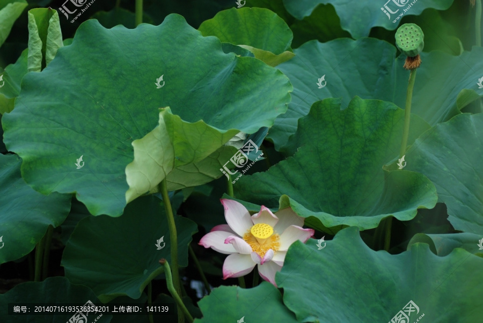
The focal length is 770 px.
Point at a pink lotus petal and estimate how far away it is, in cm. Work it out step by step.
Pixel: (294, 236)
Edges: (280, 242), (313, 229)
Size in pixels = √((313 - 280)² + (242 - 229)²) = 35 px
Actual size ≈ 6.2 cm
Distance from the camera = focal length · actual size / size in pixels = 770 · 6.2 / 35 = 136.4 cm
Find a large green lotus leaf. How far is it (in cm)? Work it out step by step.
Pixel: (344, 169)
Edges: (233, 186), (428, 127)
Size in pixels = √((428 - 233)² + (186 - 127)²) = 204 px
Actual size ≈ 39.8 cm
Distance from the camera = focal length · actual size / size in pixels = 770 · 39.8 / 204 = 150.2 cm
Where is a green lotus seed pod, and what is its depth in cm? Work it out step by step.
Pixel: (410, 39)
Edges: (406, 23), (414, 56)
Size in pixels = √((414 - 406)² + (56 - 23)²) = 34 px
Actual size ≈ 5.6 cm
Distance from the camera = focal length · actual size / size in pixels = 770 · 5.6 / 34 = 126.8 cm
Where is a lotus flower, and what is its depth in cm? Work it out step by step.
Pixel: (255, 239)
Edges: (199, 243), (313, 232)
Size in pixels = √((313 - 199)² + (243 - 232)²) = 115 px
Actual size ≈ 20.2 cm
Distance from the camera = focal length · actual size / size in pixels = 770 · 20.2 / 115 = 135.3 cm
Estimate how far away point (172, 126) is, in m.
1.294
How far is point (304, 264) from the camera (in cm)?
126.8
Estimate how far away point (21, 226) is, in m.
1.414
